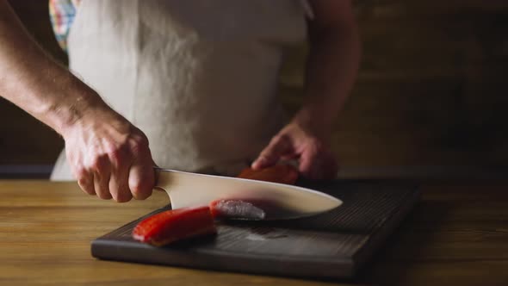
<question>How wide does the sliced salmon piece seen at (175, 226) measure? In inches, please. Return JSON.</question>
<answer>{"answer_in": 1.3}</answer>
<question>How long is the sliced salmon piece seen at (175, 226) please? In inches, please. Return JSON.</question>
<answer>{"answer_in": 3.4}</answer>
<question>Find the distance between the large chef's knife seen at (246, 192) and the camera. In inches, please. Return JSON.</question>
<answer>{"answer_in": 39.9}</answer>
